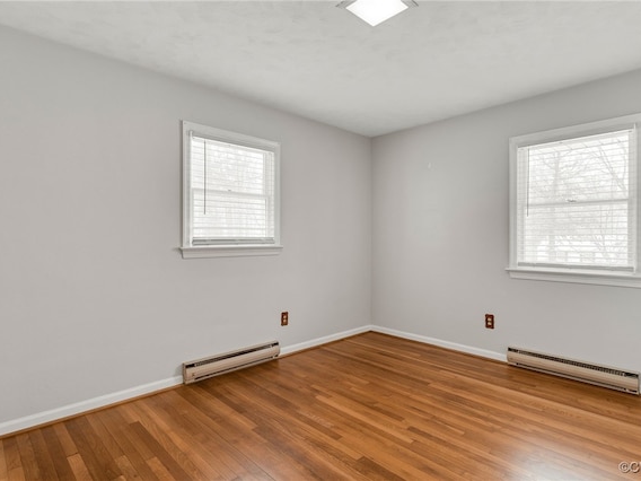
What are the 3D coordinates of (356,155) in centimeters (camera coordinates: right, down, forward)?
(46, -108, 470)

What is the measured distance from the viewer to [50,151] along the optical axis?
8.21 feet

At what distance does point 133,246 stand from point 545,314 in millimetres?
3580

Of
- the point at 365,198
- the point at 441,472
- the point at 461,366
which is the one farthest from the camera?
the point at 365,198

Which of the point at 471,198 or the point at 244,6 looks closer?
the point at 244,6

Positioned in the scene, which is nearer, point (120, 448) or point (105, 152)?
point (120, 448)

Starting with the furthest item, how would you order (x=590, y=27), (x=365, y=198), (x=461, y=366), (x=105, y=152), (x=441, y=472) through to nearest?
(x=365, y=198), (x=461, y=366), (x=105, y=152), (x=590, y=27), (x=441, y=472)

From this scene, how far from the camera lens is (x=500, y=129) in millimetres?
3655

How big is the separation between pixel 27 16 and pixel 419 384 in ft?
12.2

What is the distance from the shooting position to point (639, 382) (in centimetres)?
281

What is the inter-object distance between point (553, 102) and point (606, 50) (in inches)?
29.7

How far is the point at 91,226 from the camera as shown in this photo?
266cm

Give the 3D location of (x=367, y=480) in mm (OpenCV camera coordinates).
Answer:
(236, 1200, 1848)

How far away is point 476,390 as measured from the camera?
2943 mm

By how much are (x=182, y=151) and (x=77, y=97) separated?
30.6 inches

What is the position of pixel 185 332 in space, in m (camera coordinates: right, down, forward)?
(-1.13, 0.78, 3.15)

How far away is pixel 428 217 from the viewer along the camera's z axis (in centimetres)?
428

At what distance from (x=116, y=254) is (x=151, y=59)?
1.47m

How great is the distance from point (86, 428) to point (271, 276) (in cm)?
190

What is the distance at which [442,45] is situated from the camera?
2.53 metres

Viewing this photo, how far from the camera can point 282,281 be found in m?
3.89

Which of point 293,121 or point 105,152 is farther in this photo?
point 293,121

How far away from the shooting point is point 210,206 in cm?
330
